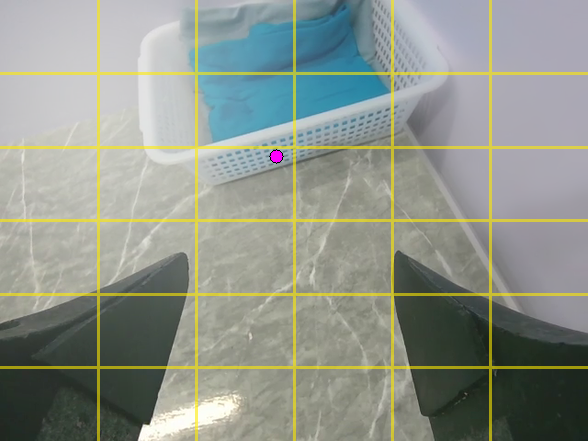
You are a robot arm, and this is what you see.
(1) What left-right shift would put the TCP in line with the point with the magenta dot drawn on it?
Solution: 0.028 m left.
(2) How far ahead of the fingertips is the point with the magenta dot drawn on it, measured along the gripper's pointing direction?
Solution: 0.262 m.
